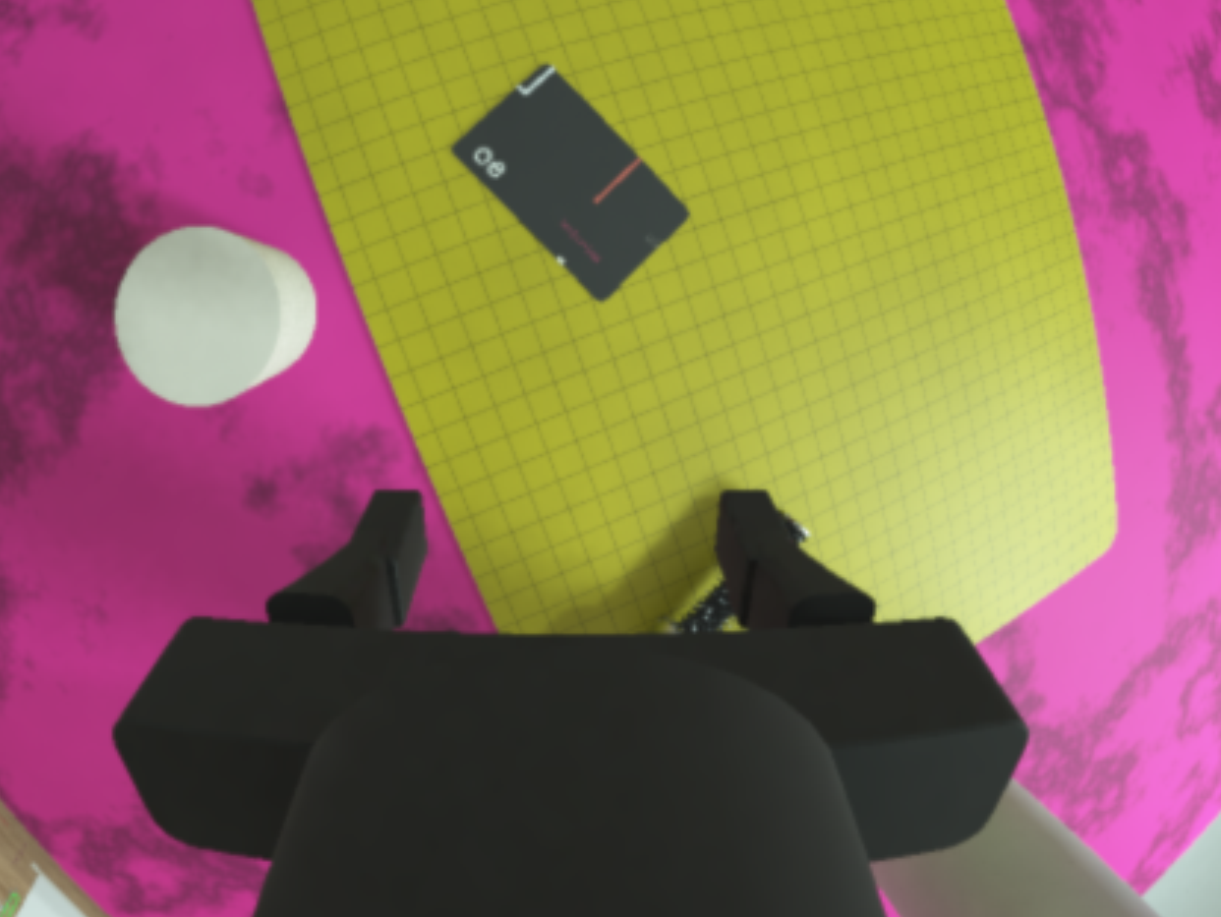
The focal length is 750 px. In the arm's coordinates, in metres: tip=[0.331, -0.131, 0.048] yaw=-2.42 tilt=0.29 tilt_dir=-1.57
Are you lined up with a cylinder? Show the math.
Cylinder: pixel (210, 314)
Going straight down, the gripper lands at: (500, 418)
Error right in the image ≈ -0.092 m
Error up in the image ≈ 0.045 m
Image right, in the arm's axes = (cos(yaw), sin(yaw)) = (cos(-2.42), sin(-2.42)) = (-0.751, -0.661)
Image up, in the arm's axes = (-sin(yaw), cos(yaw)) = (0.661, -0.751)
Move = error right · image right + error up · image up = -0.092 · (-0.751, -0.661) + 0.045 · (0.661, -0.751) = (0.099, 0.027) m
New position = tip + move = (0.331, -0.131) + (0.099, 0.027) = (0.430, -0.104) m
Distance to move = √(0.099² + 0.027²) = 0.103 m
Lined up (within 0.02 m)? 0.103 ≥ 0.02, so no
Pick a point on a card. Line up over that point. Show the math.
Card: pixel (570, 181)
Going straight down, the gripper lands at: (500, 418)
Error right in the image ≈ 0.029 m
Error up in the image ≈ 0.093 m
Image right, in the arm's axes = (cos(yaw), sin(yaw)) = (cos(-2.42), sin(-2.42)) = (-0.751, -0.661)
Image up, in the arm's axes = (-sin(yaw), cos(yaw)) = (0.661, -0.751)
Move = error right · image right + error up · image up = 0.029 · (-0.751, -0.661) + 0.093 · (0.661, -0.751) = (0.040, -0.089) m
New position = tip + move = (0.331, -0.131) + (0.040, -0.089) = (0.371, -0.220) m
Distance to move = √(0.040² + (-0.089)²) = 0.098 m
Lined up before moving (within 0.02 m)? 0.098 ≥ 0.02, so no
